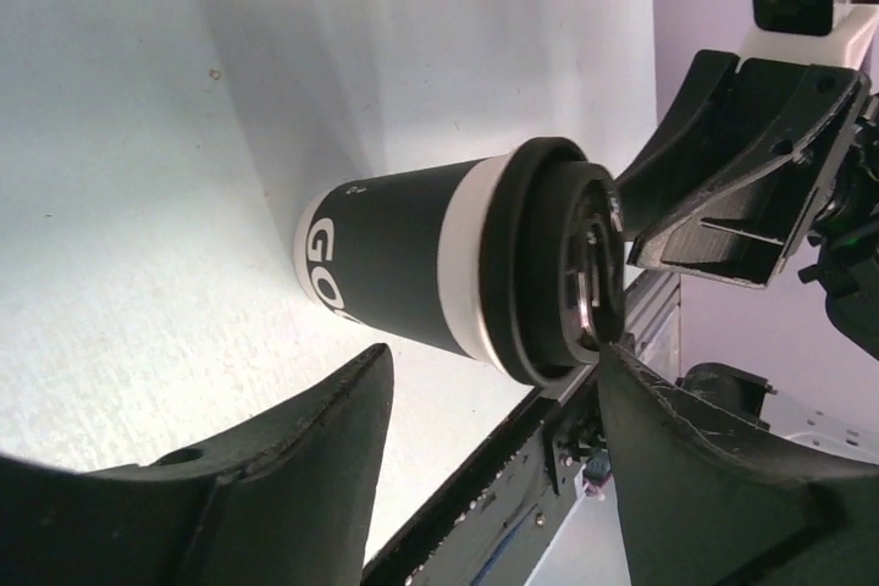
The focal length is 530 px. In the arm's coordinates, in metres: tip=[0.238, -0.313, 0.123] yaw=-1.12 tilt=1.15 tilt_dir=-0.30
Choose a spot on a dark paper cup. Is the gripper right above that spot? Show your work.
Dark paper cup: pixel (394, 275)
Where the gripper would land: (251, 316)
Offset right in the picture ≈ 0.012 m
Offset up in the picture ≈ 0.020 m
Picture right, in the arm's axes = (cos(yaw), sin(yaw)) = (cos(-1.12), sin(-1.12)) = (0.436, -0.900)
Picture up, in the arm's axes = (-sin(yaw), cos(yaw)) = (0.900, 0.436)
Move = offset right × picture right + offset up × picture up = 0.012 × (0.436, -0.900) + 0.020 × (0.900, 0.436) = (0.023, -0.002) m
Goal = tip + move = (0.238, -0.313) + (0.023, -0.002) = (0.261, -0.315) m
Distance to move = √(0.023² + (-0.002)²) = 0.023 m
Lined up (within 0.02 m)? 0.023 ≥ 0.02, so no
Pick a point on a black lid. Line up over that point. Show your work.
Black lid: pixel (554, 275)
Where the gripper would land: (251, 316)
Offset right in the picture ≈ 0.019 m
Offset up in the picture ≈ 0.023 m
Picture right, in the arm's axes = (cos(yaw), sin(yaw)) = (cos(-1.12), sin(-1.12)) = (0.436, -0.900)
Picture up, in the arm's axes = (-sin(yaw), cos(yaw)) = (0.900, 0.436)
Move = offset right × picture right + offset up × picture up = 0.019 × (0.436, -0.900) + 0.023 × (0.900, 0.436) = (0.029, -0.007) m
Goal = tip + move = (0.238, -0.313) + (0.029, -0.007) = (0.267, -0.320) m
Distance to move = √(0.029² + (-0.007)²) = 0.030 m
Lined up before the move (within 0.02 m)? 0.030 ≥ 0.02, so no
